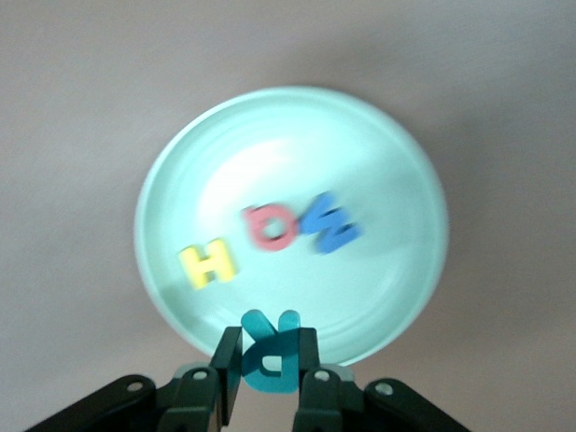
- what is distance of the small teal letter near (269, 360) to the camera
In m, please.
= 0.151
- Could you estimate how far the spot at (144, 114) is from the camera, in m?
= 0.240
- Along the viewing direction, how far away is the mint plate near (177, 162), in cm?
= 23.1
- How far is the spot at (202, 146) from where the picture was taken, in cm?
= 23.1
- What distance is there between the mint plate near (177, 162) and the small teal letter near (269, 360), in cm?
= 13.9
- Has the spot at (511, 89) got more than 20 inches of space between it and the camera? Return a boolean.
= false
